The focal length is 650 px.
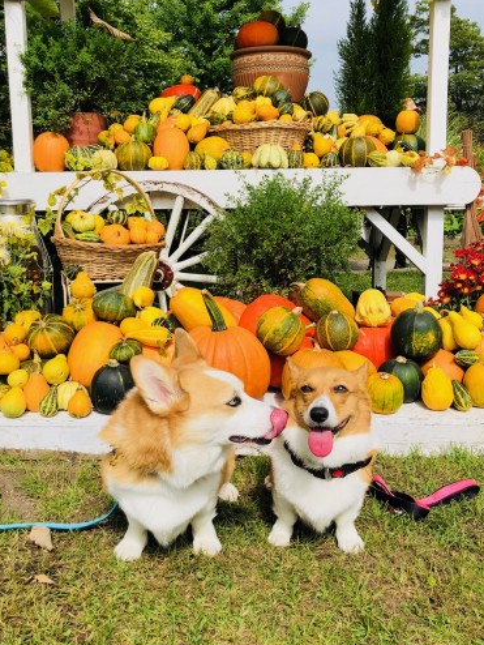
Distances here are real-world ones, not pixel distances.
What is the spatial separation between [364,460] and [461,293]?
222 cm

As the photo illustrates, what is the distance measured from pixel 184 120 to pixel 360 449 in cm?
367

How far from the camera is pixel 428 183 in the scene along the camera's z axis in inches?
183

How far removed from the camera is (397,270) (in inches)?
423

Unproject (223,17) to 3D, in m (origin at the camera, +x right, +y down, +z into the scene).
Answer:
(-0.79, -13.22, 27.98)

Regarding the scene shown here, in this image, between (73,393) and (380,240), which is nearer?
(73,393)

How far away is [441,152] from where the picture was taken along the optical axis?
4.63m

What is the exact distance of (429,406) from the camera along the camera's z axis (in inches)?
132

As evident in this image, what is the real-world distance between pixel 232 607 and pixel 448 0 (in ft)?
14.4

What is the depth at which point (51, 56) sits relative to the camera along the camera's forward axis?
4618 millimetres

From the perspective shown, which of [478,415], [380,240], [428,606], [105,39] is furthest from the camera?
[380,240]

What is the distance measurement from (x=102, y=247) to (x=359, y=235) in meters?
1.66

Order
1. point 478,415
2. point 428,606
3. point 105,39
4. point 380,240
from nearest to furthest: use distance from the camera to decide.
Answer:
point 428,606 → point 478,415 → point 105,39 → point 380,240

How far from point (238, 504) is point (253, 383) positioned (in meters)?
0.73

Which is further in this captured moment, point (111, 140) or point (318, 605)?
point (111, 140)

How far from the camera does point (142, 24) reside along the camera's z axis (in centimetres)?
2330

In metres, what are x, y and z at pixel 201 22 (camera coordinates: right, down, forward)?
(-1.73, -12.79, 27.55)

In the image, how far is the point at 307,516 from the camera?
2.30m

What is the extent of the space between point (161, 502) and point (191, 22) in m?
28.9

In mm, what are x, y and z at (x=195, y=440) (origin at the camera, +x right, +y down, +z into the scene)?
(-144, 363, 1985)

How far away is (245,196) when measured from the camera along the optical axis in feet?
14.9

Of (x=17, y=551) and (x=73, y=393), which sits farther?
(x=73, y=393)

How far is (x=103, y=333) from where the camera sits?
3485 mm
